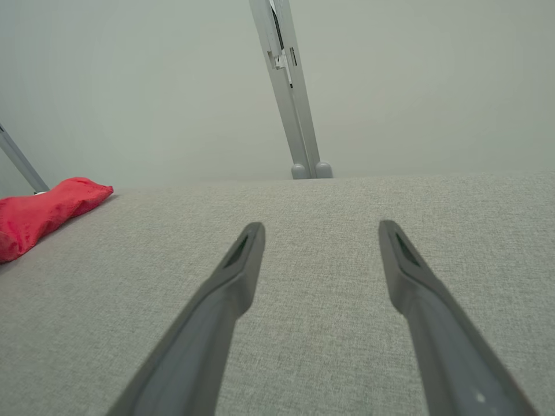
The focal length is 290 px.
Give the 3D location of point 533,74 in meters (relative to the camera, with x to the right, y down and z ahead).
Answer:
(0.463, -0.244, 0.454)

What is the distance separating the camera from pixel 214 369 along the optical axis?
0.067 meters

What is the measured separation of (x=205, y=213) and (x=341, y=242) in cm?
18.7

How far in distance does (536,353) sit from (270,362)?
0.152 metres

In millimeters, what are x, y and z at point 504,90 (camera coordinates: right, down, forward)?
(428, -223, 486)

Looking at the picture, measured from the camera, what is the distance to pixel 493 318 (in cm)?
16.0

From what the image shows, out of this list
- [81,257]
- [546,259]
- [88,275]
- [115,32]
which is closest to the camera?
[546,259]

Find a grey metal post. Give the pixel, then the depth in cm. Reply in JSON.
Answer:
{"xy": [288, 86], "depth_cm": 63.3}

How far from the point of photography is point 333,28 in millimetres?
534

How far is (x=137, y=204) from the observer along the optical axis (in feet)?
1.494

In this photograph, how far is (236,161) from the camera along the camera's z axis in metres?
0.799

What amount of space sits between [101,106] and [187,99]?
284 millimetres

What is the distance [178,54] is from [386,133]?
510 millimetres

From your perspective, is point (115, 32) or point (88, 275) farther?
point (115, 32)

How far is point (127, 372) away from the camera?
205 millimetres

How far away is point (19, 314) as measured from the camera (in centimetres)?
29.7

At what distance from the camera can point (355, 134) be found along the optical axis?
64.0 centimetres

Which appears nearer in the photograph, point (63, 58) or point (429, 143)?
point (429, 143)
